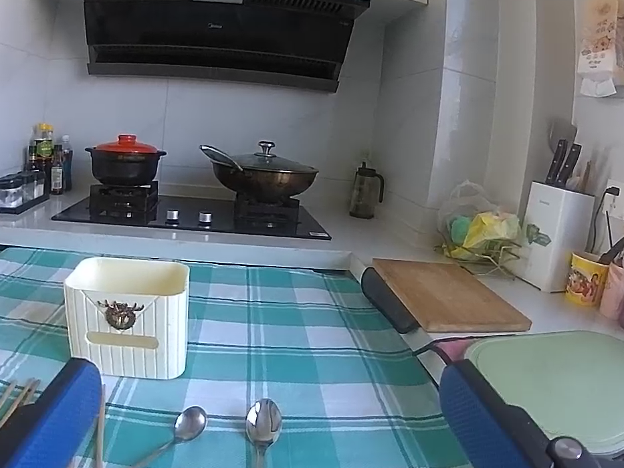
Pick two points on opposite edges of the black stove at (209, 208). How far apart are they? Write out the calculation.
Actual size ≈ 71.3 cm
Endpoints: (84, 199), (313, 217)
Apparent size = √((313 - 84)² + (217 - 199)²) = 230 px
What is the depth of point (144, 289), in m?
0.593
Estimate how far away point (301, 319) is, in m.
0.742
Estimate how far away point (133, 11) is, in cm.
112.4
